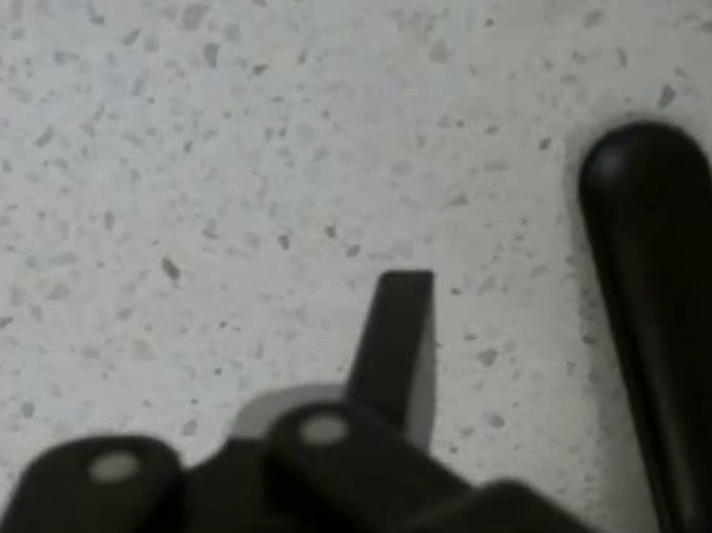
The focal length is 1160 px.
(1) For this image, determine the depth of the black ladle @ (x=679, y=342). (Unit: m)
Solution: 0.210 m
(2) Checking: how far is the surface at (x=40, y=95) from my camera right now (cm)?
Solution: 21.7 cm
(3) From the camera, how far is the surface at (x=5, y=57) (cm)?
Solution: 21.4 cm
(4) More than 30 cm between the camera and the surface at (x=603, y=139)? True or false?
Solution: false
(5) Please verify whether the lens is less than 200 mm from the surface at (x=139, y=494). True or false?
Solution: true
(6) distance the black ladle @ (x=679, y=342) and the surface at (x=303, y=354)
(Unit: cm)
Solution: 7.4 cm
